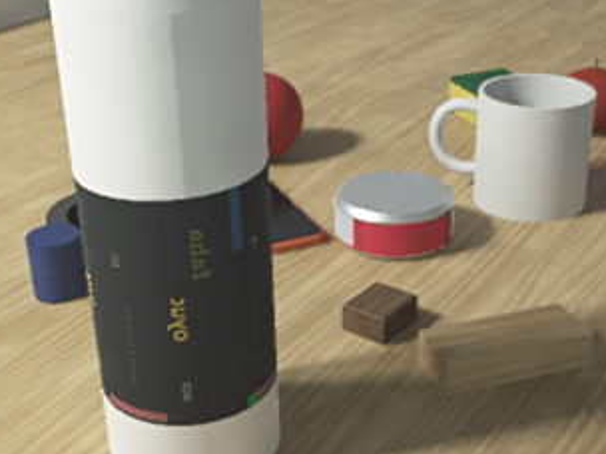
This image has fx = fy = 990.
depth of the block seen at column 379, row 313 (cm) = 58.5
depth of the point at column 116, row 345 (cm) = 44.9
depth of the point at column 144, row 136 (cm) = 39.5
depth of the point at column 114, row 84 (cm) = 38.7
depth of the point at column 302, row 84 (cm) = 104.7
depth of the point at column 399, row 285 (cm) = 65.3
